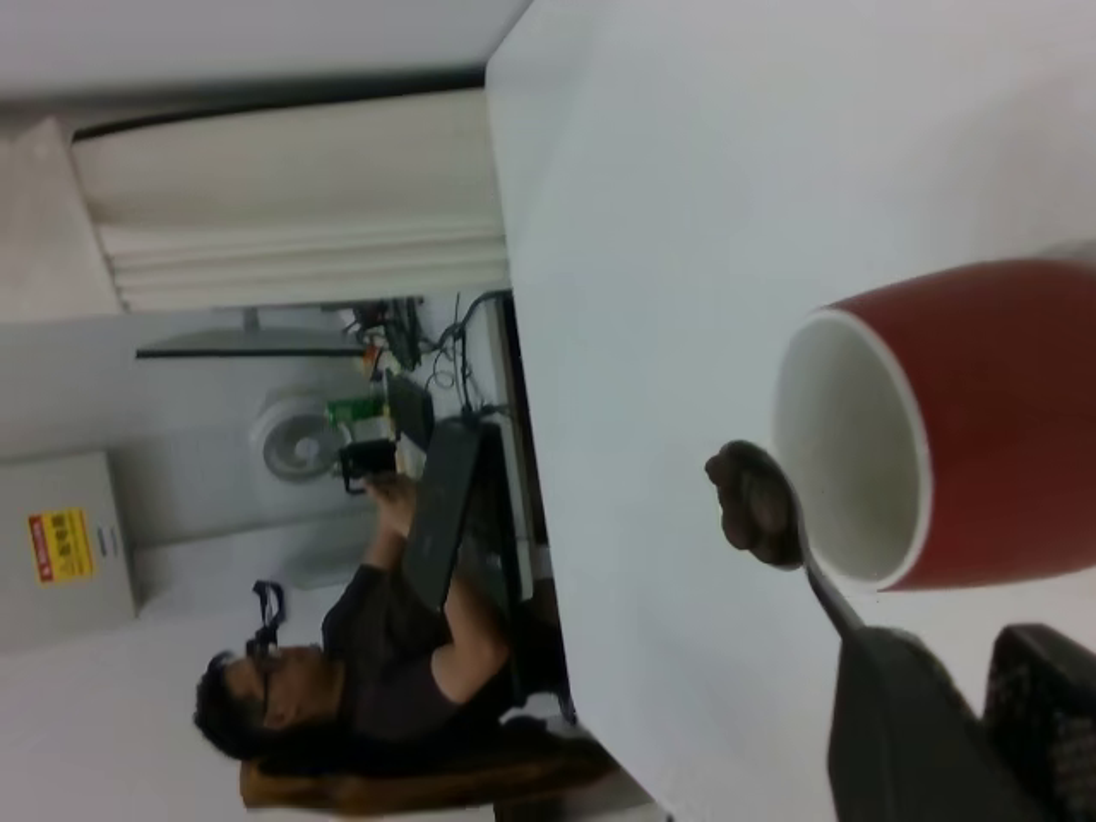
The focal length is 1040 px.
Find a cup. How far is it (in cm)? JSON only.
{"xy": [934, 427], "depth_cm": 24.3}
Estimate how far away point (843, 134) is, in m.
0.40
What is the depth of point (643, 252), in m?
0.60
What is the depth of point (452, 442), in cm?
141.1
